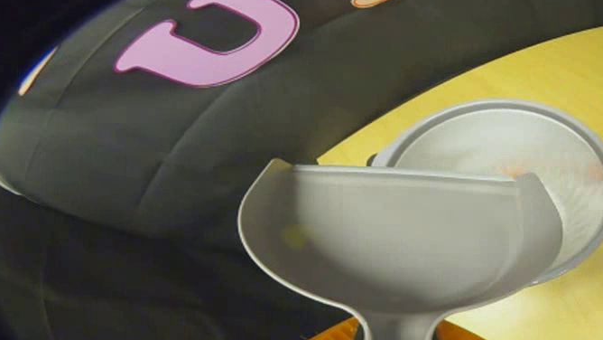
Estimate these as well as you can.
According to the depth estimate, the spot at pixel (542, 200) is 135 millimetres from the camera.
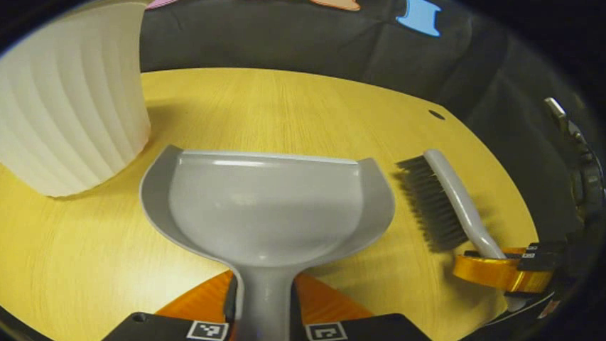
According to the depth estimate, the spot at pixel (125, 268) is 119 millimetres from the camera.
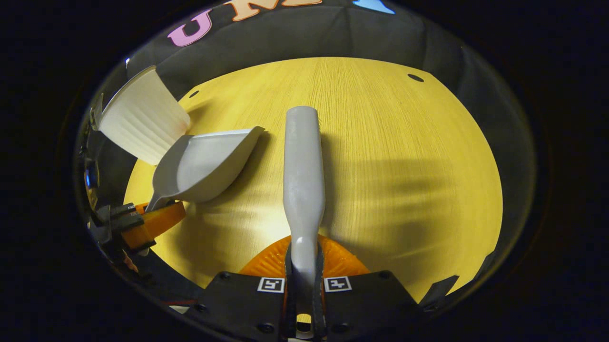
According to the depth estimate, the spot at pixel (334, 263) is 90 millimetres from the camera.
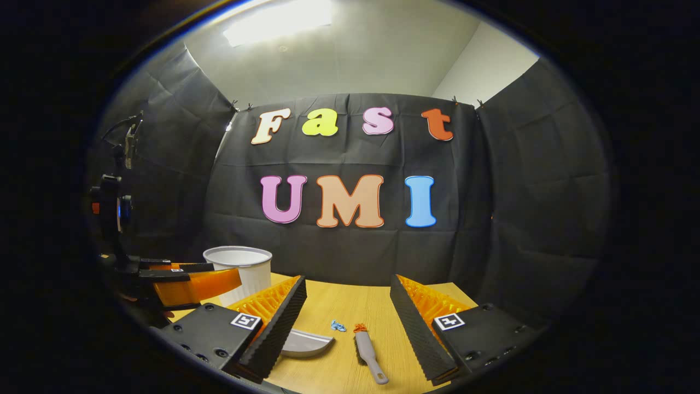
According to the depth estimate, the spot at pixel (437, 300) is 84 millimetres from the camera.
